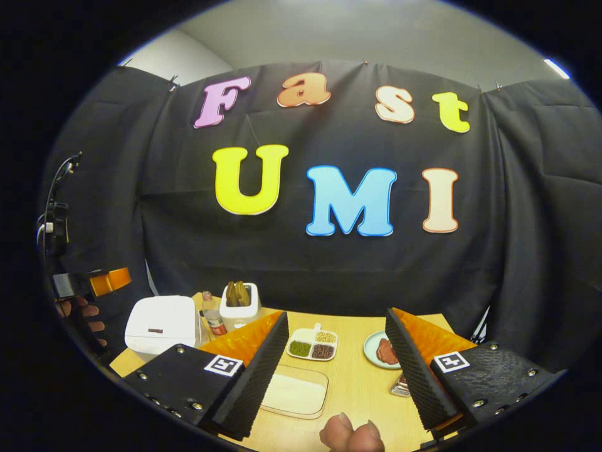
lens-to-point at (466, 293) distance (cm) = 68.3
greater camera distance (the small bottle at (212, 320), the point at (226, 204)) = point at (226, 204)
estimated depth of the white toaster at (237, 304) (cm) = 57.4
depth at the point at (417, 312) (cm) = 77.4
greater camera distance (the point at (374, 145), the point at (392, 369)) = point at (374, 145)
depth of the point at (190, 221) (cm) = 84.0
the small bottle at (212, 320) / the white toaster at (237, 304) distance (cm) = 11.0
